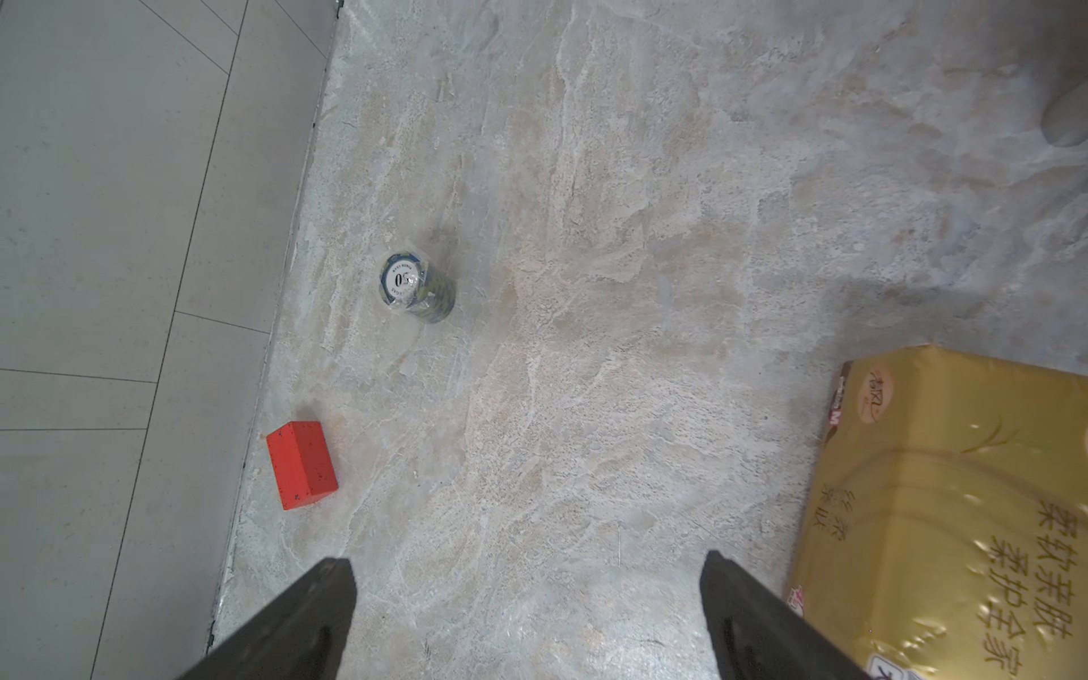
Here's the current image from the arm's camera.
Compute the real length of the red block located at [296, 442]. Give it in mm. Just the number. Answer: 60
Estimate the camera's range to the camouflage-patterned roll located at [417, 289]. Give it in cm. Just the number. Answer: 25.8
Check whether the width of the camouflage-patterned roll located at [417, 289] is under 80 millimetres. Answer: yes
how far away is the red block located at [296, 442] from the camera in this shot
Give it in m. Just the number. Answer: 0.290
